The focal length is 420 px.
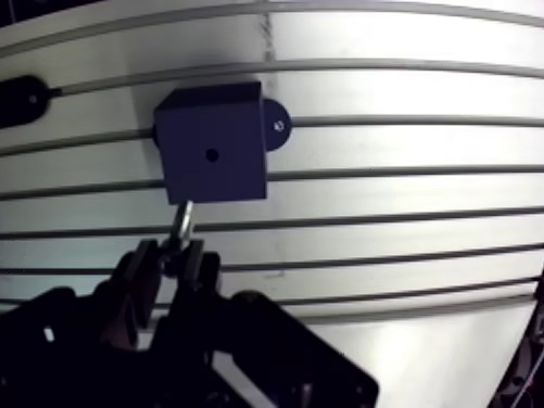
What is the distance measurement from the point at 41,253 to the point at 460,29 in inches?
18.99

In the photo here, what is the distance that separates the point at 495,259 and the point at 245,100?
1.112 feet

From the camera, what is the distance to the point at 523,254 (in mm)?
424

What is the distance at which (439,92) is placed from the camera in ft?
1.114

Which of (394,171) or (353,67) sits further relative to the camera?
(394,171)

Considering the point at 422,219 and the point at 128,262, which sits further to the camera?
the point at 422,219

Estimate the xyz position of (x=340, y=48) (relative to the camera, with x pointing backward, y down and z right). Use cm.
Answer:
(-32.3, -12.8, 5.7)

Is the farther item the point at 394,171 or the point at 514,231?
the point at 514,231

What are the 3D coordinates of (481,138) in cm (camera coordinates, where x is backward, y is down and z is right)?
(-36.0, -6.4, 20.1)

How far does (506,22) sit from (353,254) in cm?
27.6

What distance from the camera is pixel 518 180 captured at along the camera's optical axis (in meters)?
0.380

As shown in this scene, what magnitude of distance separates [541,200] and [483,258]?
0.095 meters

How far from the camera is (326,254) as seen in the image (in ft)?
1.371

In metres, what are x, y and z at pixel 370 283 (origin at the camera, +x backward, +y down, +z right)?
(-0.436, 0.085, 0.107)

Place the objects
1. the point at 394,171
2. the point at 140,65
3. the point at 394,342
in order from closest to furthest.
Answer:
the point at 140,65, the point at 394,171, the point at 394,342

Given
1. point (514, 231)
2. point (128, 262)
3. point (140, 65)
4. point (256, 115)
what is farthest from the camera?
point (514, 231)

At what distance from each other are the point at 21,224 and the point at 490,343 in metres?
0.594

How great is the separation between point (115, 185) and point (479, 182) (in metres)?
0.361

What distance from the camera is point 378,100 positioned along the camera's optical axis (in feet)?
1.126

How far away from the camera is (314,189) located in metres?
0.384

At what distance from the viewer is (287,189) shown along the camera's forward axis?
0.384 meters

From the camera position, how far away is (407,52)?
0.323m

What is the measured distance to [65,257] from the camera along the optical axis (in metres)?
0.418
